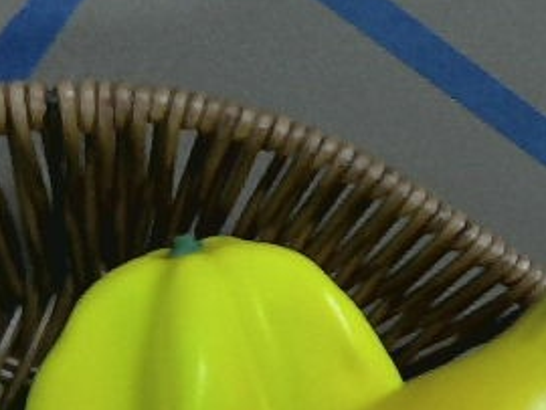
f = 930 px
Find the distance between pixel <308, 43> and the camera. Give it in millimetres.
212 mm
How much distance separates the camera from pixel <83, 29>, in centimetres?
20.2 cm
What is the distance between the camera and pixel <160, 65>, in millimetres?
206 mm
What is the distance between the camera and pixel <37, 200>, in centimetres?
18.2 cm
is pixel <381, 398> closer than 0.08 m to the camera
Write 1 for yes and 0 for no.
0
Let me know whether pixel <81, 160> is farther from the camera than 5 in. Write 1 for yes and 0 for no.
1
